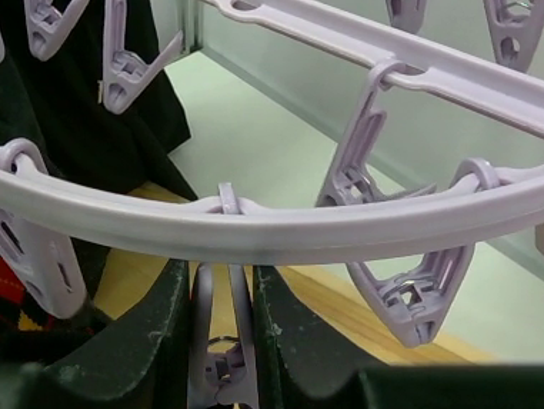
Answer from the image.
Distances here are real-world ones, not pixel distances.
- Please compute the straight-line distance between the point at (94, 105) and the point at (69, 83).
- The Euclidean distance from the point at (94, 105) to the point at (69, 83) measures 1.5 inches.
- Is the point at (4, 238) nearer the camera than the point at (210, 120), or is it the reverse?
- Weighing the point at (4, 238) against the point at (210, 120) for camera distance, the nearer is the point at (4, 238).
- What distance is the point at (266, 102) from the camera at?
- The distance from the camera to the point at (266, 102) is 31.5 inches.
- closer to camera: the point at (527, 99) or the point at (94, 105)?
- The nearer to the camera, of the point at (527, 99) and the point at (94, 105), is the point at (527, 99).
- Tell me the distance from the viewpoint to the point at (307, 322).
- From where the picture was taken, the point at (307, 322) is about 3.9 inches away.
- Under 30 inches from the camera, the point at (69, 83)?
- Yes
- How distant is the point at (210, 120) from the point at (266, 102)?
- The segment joining the point at (266, 102) and the point at (210, 120) has a length of 3.6 inches.
